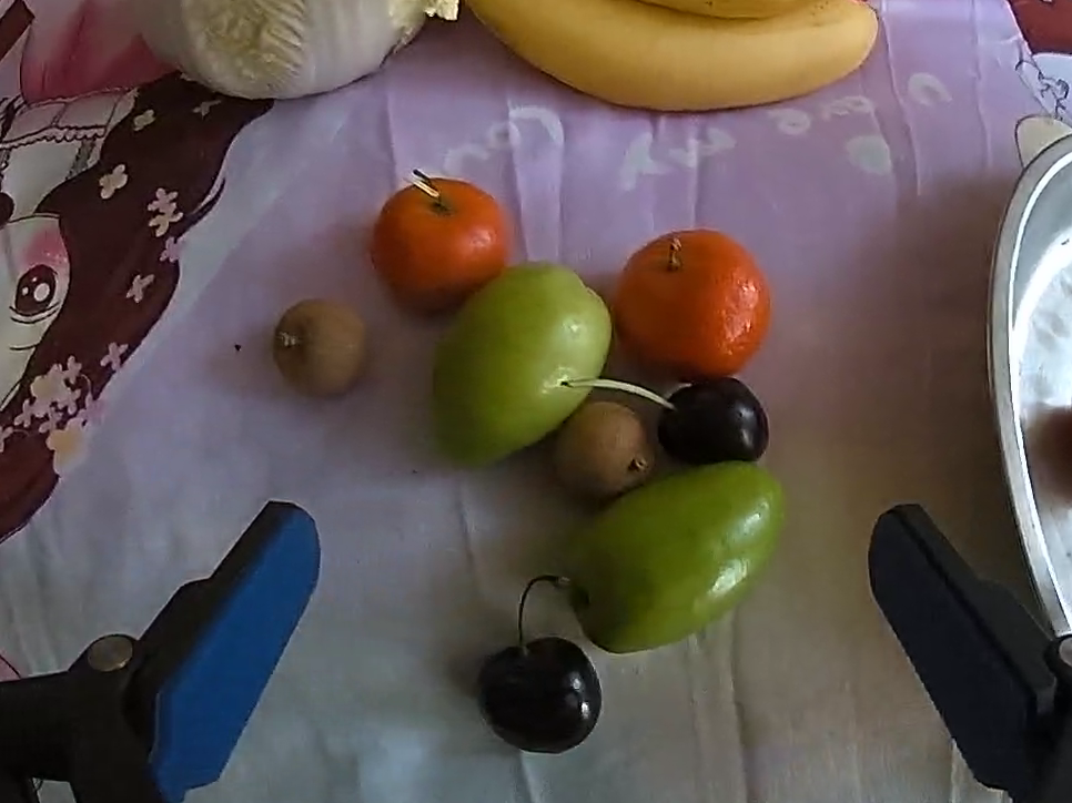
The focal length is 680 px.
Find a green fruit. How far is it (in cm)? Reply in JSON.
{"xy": [534, 334], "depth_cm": 15.6}
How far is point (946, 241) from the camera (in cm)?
21.1
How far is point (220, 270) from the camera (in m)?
0.19
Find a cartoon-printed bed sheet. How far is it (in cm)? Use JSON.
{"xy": [90, 354], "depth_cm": 17.6}
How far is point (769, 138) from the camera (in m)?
0.23
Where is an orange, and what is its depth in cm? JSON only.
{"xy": [694, 300], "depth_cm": 16.6}
